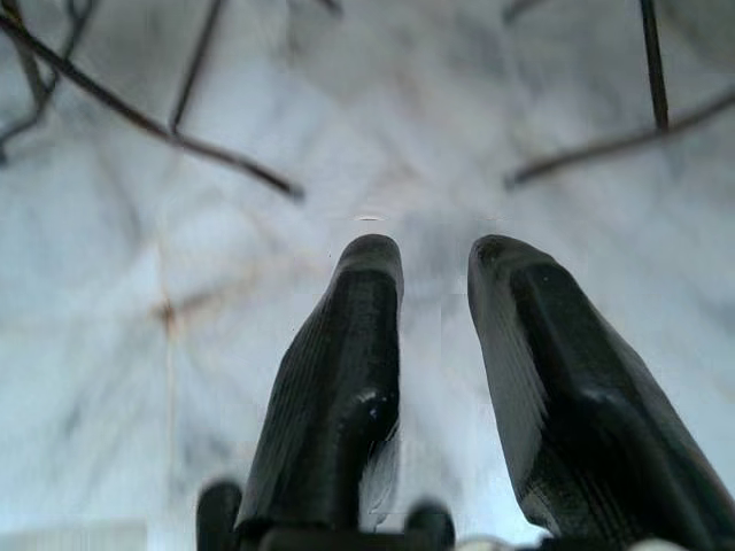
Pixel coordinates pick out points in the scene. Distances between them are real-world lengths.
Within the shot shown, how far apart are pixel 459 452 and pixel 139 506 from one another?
47.9 centimetres

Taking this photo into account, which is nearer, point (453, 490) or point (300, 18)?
point (453, 490)

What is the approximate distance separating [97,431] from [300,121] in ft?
2.146

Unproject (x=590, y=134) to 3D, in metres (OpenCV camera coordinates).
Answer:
(0.423, -0.251, 0.869)

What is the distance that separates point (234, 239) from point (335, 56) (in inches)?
17.70

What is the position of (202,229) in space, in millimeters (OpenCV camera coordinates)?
(-303, -72, 854)

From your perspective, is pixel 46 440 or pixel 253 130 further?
pixel 253 130

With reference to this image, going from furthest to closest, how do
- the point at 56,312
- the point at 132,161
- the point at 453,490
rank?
the point at 132,161 > the point at 56,312 > the point at 453,490

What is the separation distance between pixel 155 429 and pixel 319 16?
89.4 cm

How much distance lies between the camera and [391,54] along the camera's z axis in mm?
964

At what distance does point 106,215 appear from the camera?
88.4 centimetres

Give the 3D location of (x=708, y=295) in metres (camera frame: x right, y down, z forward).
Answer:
(0.597, 0.048, 0.804)

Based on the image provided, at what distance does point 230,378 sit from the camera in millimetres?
738

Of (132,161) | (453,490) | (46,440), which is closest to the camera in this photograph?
(453,490)

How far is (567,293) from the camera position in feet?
0.226

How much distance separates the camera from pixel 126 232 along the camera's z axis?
867 millimetres

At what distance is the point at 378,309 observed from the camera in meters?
0.066

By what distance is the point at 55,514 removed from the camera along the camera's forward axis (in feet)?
2.264

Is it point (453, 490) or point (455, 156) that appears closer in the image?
point (453, 490)

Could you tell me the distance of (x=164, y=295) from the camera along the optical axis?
811 mm

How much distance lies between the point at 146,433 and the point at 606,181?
899 millimetres

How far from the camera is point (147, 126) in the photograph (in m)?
0.747

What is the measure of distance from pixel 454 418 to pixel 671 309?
443mm
